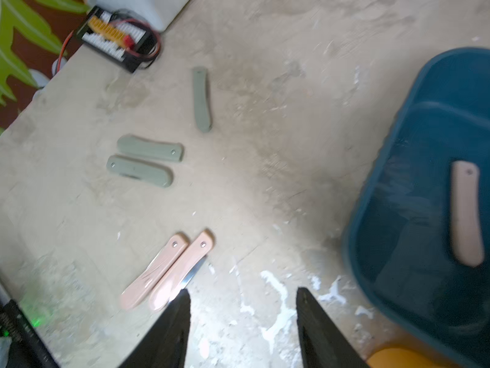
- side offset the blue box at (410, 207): right by 0.18 metres
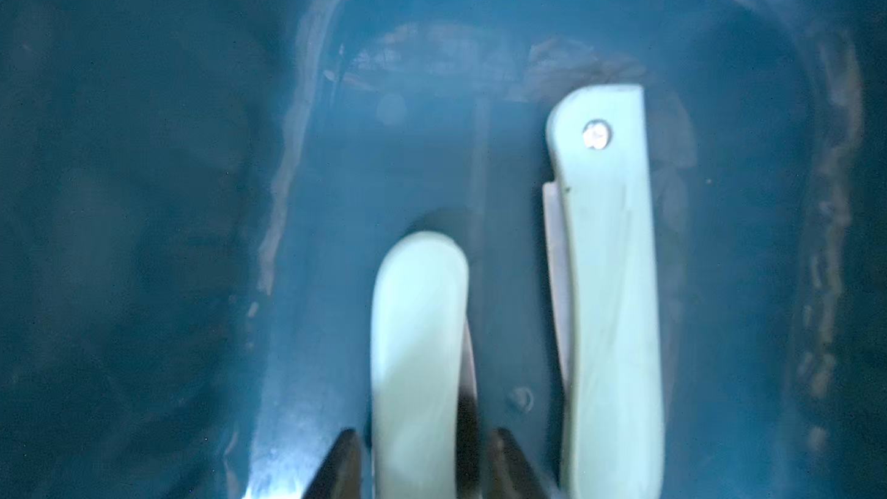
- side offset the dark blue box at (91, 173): left by 0.05 metres
